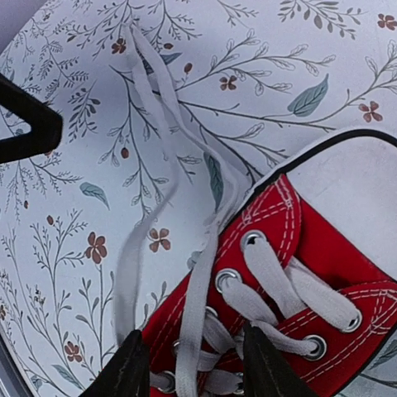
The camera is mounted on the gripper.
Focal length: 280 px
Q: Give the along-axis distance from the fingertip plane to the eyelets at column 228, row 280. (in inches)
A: 0.4in more.
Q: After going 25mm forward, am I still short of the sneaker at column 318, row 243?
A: no
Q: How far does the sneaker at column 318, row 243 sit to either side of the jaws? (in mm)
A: Should be 43mm right.
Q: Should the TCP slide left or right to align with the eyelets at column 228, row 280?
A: Right for the eyelets at column 228, row 280.
